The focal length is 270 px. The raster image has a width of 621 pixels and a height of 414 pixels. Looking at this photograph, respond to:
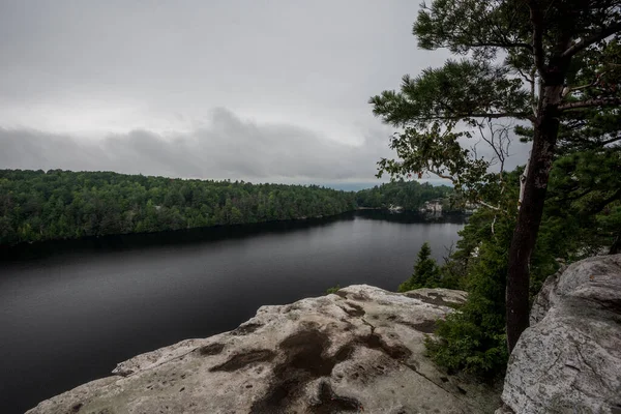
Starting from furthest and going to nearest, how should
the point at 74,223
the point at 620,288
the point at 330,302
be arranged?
the point at 74,223, the point at 330,302, the point at 620,288

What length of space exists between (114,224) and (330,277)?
2719 inches

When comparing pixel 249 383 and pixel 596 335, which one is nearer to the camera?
pixel 596 335

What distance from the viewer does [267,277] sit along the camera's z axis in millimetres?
43625

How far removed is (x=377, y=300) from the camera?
49.9ft

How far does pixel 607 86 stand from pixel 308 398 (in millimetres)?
9075

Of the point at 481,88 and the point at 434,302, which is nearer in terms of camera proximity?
the point at 481,88

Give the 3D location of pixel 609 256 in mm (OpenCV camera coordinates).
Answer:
(6743, 1110, 6180)

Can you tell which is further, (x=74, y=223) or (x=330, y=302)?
(x=74, y=223)

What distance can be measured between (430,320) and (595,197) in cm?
755

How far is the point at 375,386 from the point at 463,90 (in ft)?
27.2

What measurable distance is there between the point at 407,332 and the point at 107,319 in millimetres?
33228

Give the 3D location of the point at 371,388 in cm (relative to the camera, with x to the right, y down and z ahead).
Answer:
(172, 515, 775)

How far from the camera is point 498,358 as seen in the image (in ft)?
24.3

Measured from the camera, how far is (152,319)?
2984cm

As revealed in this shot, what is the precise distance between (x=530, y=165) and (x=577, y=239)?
10898mm

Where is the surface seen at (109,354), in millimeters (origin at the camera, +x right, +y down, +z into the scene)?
(-17323, 12691, 23547)

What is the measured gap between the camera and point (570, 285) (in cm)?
596

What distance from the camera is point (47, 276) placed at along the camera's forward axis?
42.8 meters

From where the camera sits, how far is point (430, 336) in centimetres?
1020

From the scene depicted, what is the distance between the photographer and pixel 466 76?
6496mm

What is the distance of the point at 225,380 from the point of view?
863cm

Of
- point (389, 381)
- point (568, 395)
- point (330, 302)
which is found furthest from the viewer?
point (330, 302)
